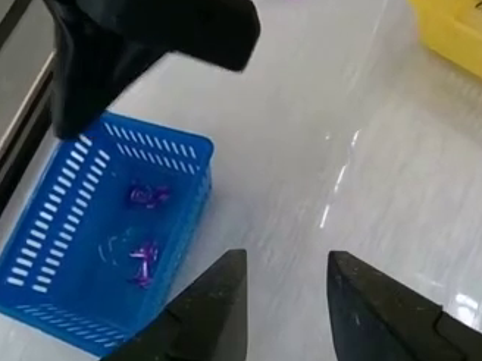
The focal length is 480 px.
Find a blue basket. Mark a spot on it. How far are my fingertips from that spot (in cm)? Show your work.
Where the fingertips would meet: at (289, 271), depth ≈ 11.0 cm
Blue basket: at (59, 285), depth ≈ 35.6 cm
Forward = object depth - fingertip depth = 35.6 - 11.0 = 24.6 cm
Right of the fingertips ≈ -14.9 cm
Down from the fingertips ≈ 5.4 cm
Straight-line distance = sqrt(forward^2 + right^2 + down^2) = sqrt(24.6^2 + (-14.9)^2 + 5.4^2) = 29.3 cm
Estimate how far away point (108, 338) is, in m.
0.309
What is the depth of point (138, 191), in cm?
37.6
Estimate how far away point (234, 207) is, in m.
0.360
